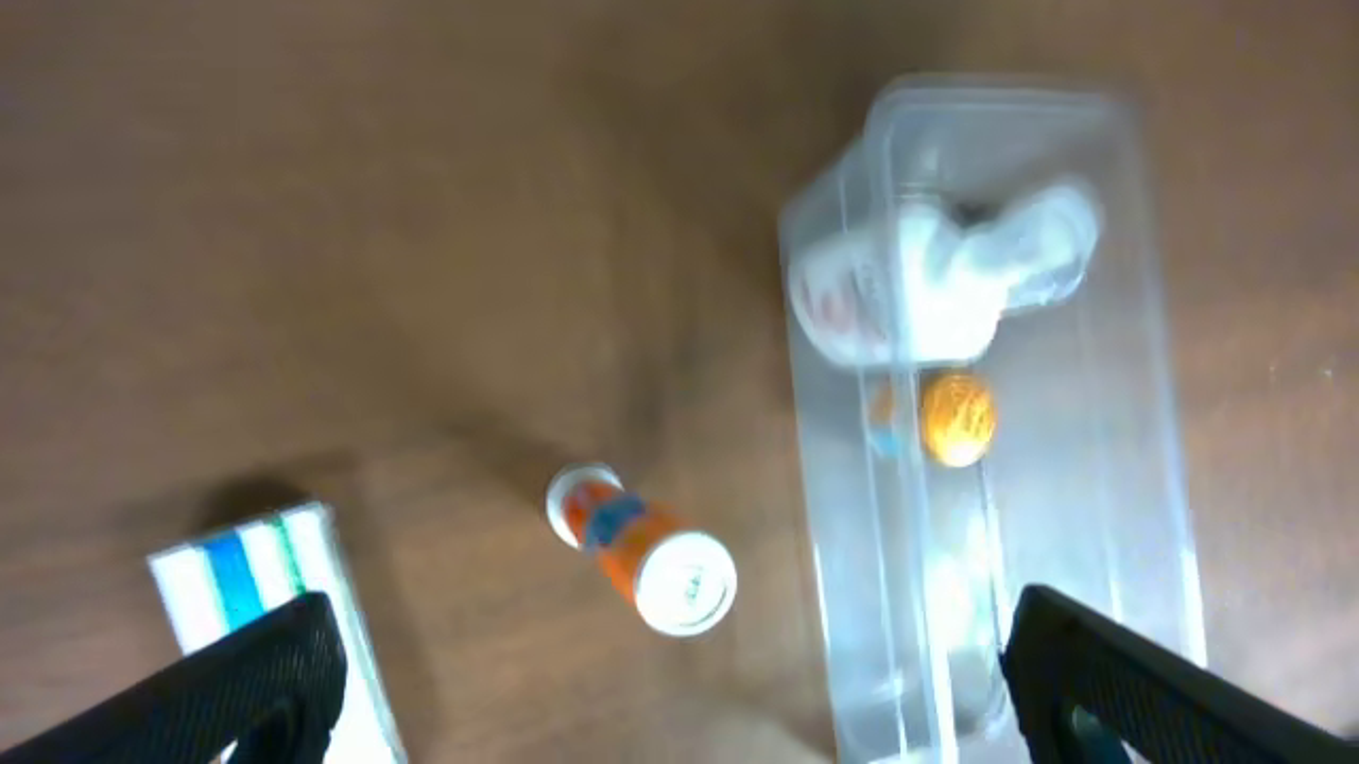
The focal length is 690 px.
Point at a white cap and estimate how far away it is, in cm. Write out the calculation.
Position in the image: (686, 574)
Edge pixels: (685, 531), (685, 635)
Size in the image = 635 - 531 = 104 px
Real size: about 2.8 cm
Depth = focal length * real size / size in the image = 690 * 2.8 / 104 = 18.6 cm
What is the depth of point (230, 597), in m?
0.240
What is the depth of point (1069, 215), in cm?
25.0
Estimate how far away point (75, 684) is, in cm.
24.9
